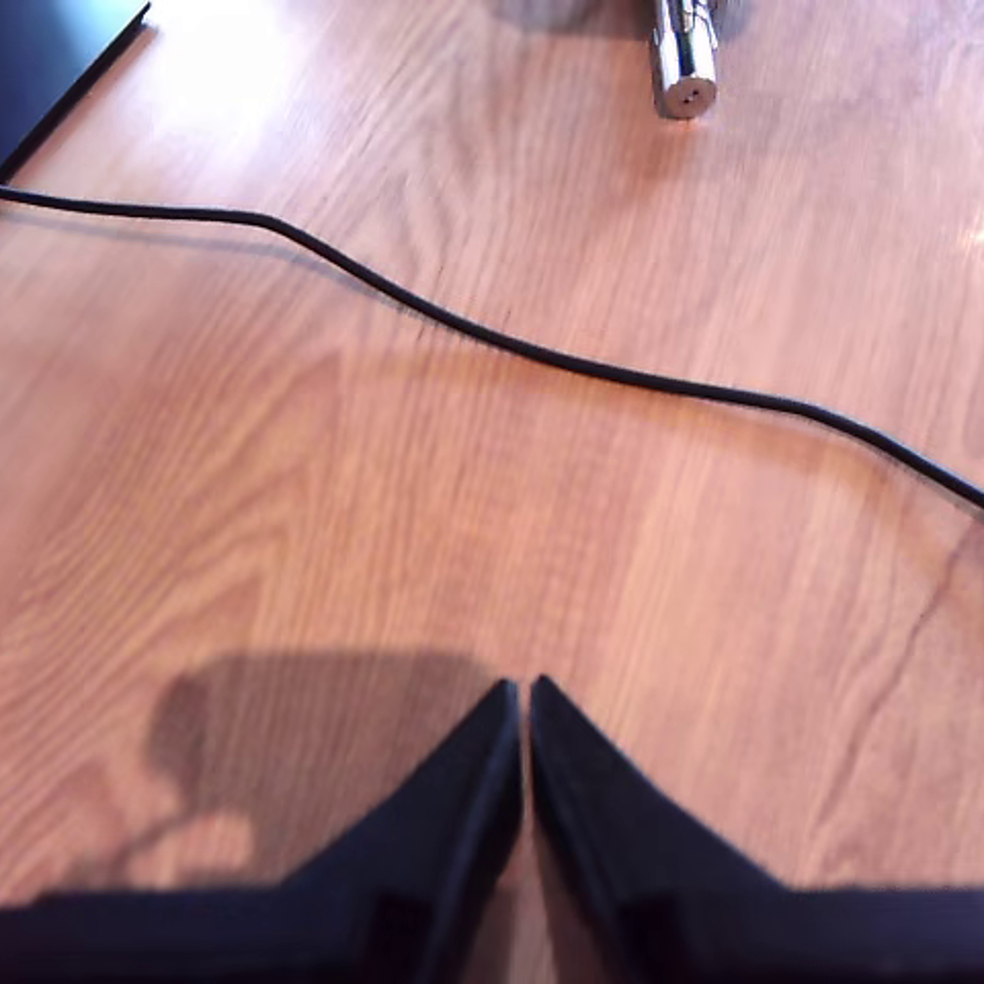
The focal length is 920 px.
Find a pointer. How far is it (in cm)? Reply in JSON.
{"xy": [683, 62], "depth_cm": 29.6}
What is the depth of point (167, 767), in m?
0.234
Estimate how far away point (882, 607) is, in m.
0.232
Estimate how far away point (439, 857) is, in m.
0.084
